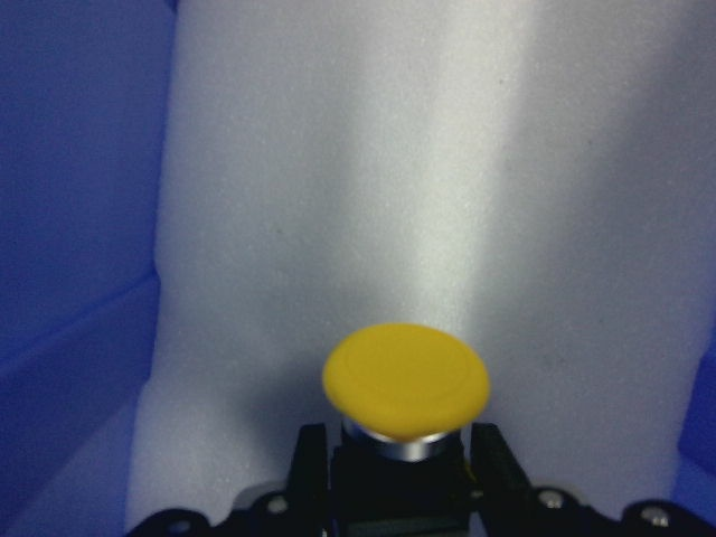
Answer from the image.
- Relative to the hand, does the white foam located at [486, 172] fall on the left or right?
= right
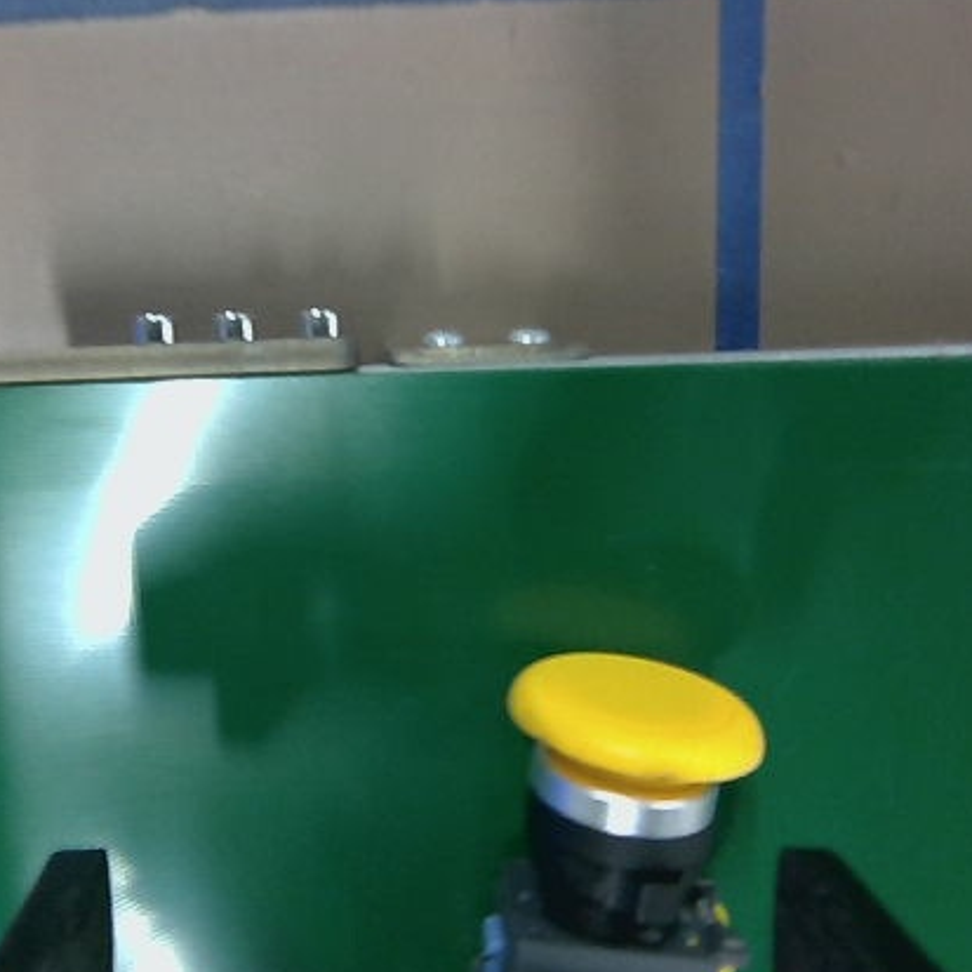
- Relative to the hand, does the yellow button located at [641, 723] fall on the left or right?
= right
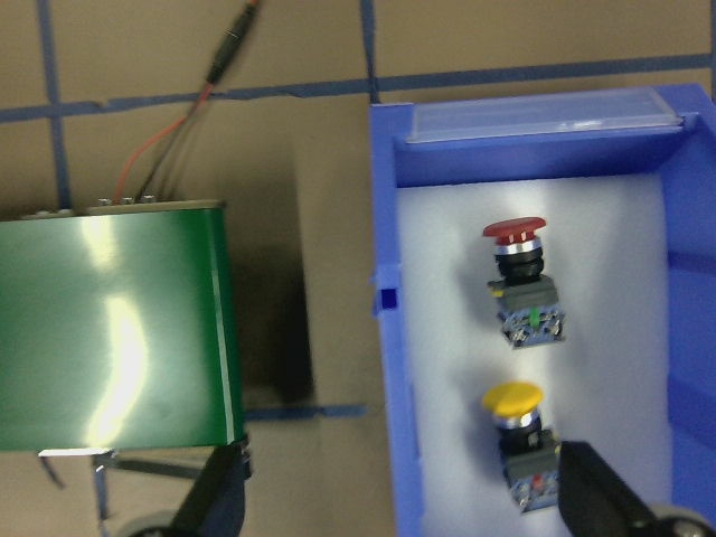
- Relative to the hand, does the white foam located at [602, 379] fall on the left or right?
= right
